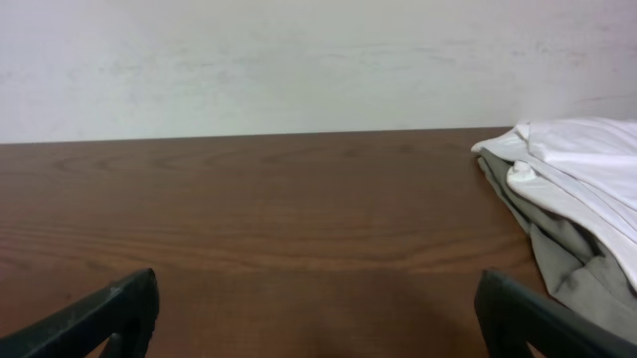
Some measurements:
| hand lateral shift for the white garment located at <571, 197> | 26 cm to the right. |
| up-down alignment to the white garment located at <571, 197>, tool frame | 8 cm down. |
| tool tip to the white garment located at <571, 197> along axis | 21 cm. |
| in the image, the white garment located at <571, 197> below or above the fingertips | Above. |
